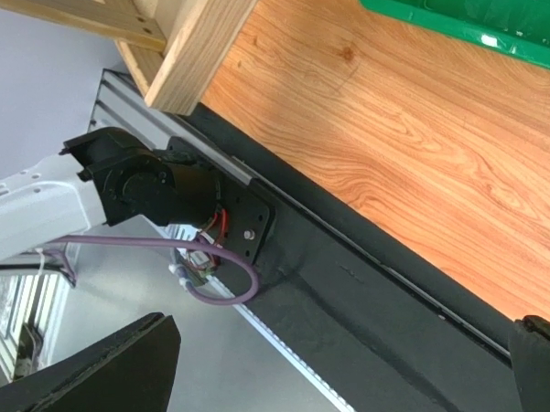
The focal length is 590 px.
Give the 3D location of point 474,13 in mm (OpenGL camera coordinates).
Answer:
(150, 145, -437)

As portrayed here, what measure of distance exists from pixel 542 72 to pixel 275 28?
0.950ft

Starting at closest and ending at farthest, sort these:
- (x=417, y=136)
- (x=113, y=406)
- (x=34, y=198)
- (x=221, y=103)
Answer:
1. (x=113, y=406)
2. (x=417, y=136)
3. (x=34, y=198)
4. (x=221, y=103)

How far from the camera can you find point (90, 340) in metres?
0.87

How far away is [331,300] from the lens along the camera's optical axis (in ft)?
1.73

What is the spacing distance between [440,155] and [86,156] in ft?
1.03

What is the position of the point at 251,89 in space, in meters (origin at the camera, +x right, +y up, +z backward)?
(-0.022, 0.121, -0.632)

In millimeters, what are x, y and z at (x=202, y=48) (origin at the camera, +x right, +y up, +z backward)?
(-73, 165, -647)

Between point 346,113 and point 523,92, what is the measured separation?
167 mm

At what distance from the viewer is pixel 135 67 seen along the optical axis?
2.296 ft

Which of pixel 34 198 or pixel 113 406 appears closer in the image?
pixel 113 406

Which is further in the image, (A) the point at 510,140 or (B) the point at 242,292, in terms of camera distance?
(B) the point at 242,292

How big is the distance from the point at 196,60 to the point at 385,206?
0.940ft

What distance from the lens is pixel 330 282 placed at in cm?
53.1

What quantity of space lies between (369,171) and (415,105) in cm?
6.9

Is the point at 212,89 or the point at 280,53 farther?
the point at 212,89

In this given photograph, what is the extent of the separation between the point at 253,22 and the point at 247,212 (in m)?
0.20

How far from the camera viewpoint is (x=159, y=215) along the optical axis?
586 mm

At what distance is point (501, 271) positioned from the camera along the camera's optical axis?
411 mm

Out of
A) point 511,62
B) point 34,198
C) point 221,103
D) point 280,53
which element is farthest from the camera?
point 221,103

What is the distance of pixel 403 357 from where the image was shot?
466mm

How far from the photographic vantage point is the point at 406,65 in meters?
0.48

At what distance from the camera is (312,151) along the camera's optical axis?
1.837 ft
